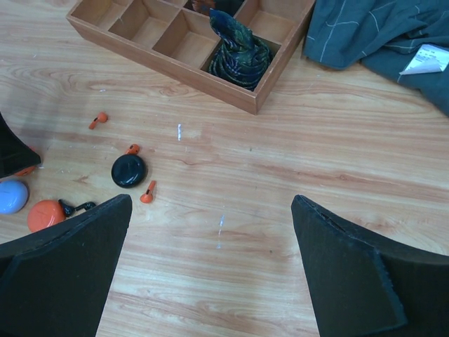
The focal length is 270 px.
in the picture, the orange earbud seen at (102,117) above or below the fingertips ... Above.
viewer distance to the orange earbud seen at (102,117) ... 0.41 m.
